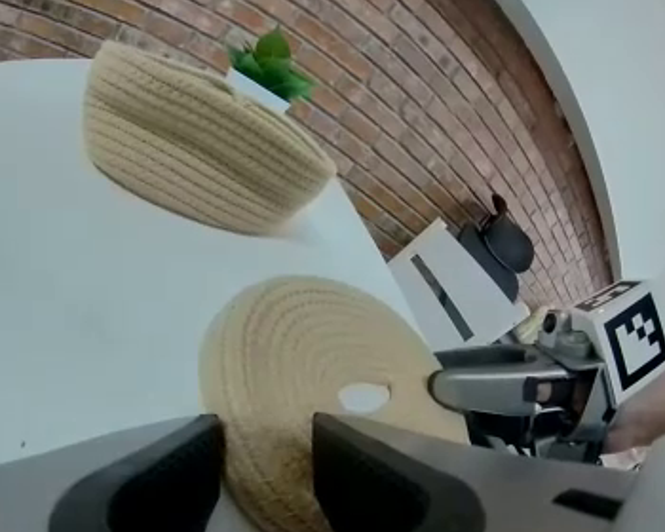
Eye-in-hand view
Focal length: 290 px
**Question:** Where along the depth axis is the spot at pixel (x=263, y=244), counting from the camera? A rough figure will do.
**Answer:** 25 centimeters

**Question:** How far off is the spot at pixel (x=61, y=367) from whoever took this picture? A rough figure will do.
**Answer:** 7 centimeters

**Question:** Measure how far the spot at pixel (x=151, y=331) and the spot at pixel (x=282, y=59) are from each other. A rough figure will do.
**Answer:** 42 centimeters

**Question:** How far does the spot at pixel (x=282, y=59) lie from the point of view of this shot? A rough figure will do.
**Answer:** 36 centimeters

